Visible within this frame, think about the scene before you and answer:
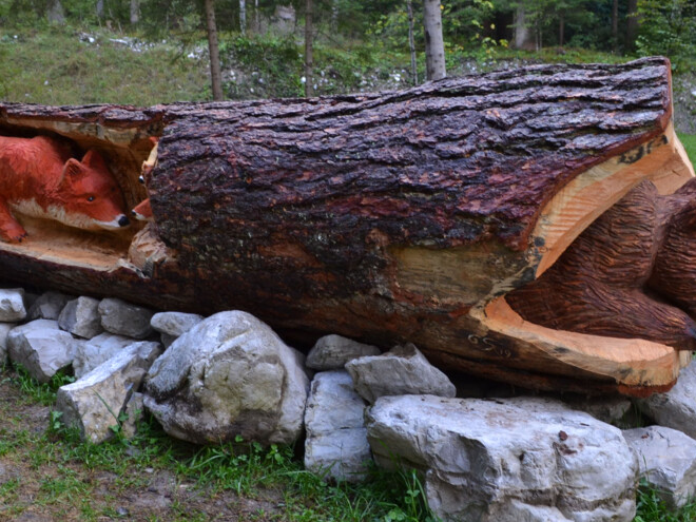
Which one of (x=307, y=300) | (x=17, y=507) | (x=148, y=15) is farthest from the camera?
(x=148, y=15)

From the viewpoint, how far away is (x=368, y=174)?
3.09m

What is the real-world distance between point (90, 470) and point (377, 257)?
1.55 metres

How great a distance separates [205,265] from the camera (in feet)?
11.8

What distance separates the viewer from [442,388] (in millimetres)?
3225

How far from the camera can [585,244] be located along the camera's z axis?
11.2ft

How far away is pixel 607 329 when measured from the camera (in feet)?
11.2

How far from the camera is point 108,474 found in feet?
10.4

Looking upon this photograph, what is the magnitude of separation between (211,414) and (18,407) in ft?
4.14

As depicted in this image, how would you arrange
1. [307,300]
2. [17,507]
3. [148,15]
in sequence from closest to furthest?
[17,507]
[307,300]
[148,15]

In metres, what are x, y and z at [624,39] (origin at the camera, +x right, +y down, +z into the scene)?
(7.55, -6.07, 20.98)

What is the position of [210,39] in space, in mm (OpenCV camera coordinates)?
(-1993, -3207, 10649)

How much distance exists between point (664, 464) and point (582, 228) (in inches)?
40.1

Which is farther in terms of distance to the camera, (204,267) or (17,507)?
(204,267)

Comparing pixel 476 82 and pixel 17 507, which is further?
pixel 476 82

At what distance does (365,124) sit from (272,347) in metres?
1.08

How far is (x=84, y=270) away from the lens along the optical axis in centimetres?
408

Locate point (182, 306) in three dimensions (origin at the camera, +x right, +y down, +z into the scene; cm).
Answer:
(-87, 24, 388)

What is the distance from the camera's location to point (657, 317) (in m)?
3.46

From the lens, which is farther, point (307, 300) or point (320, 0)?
point (320, 0)

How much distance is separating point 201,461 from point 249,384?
1.34 ft

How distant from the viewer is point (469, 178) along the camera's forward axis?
2.92m

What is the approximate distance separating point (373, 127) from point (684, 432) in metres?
1.97
